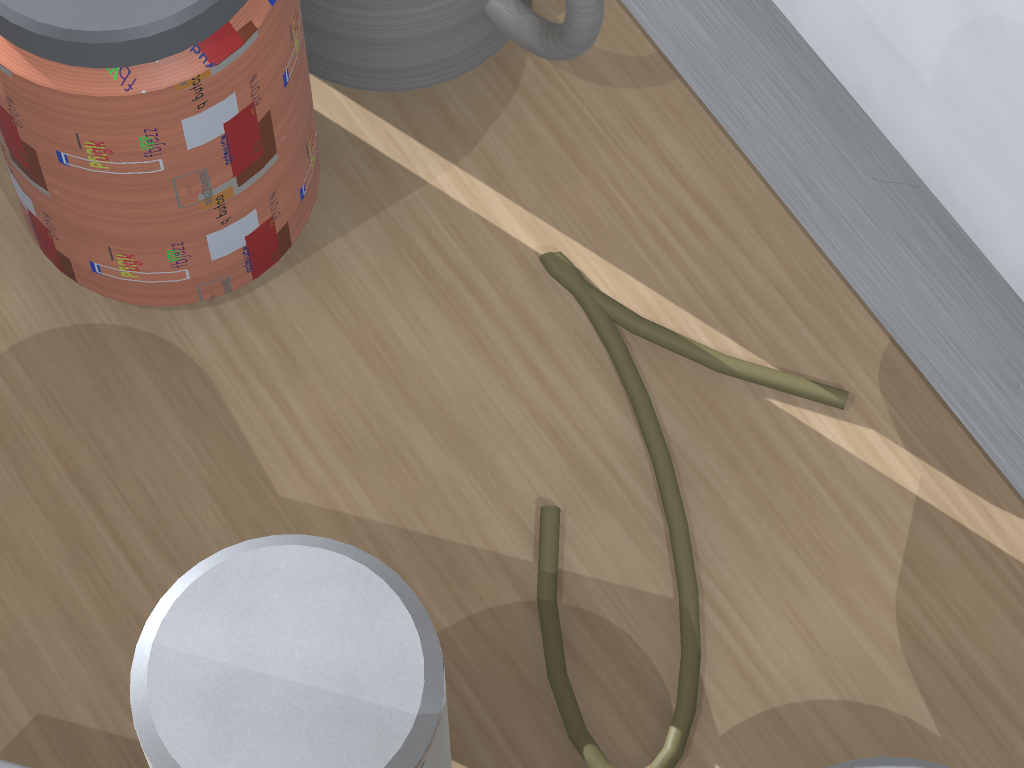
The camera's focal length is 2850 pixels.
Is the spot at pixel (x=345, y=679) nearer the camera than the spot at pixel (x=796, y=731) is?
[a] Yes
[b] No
a
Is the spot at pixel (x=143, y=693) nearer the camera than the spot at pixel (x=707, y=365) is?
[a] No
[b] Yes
b
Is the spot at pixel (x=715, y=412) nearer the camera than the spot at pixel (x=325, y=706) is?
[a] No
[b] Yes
a
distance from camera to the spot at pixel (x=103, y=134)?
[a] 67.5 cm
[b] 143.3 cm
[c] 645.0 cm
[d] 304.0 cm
a
